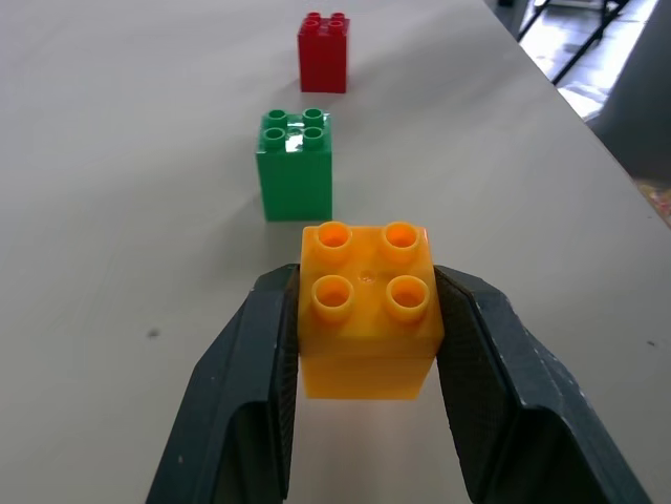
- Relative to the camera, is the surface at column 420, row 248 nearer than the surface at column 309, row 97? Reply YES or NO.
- YES
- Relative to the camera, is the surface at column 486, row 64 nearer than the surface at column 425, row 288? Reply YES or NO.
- NO
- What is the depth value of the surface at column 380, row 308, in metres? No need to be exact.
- 0.09 m
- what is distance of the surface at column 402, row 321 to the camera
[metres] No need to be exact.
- 0.09 m
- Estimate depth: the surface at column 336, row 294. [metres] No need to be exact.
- 0.09 m
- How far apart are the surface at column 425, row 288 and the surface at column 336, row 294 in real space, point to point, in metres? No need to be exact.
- 0.02 m
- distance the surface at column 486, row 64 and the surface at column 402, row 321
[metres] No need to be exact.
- 0.30 m
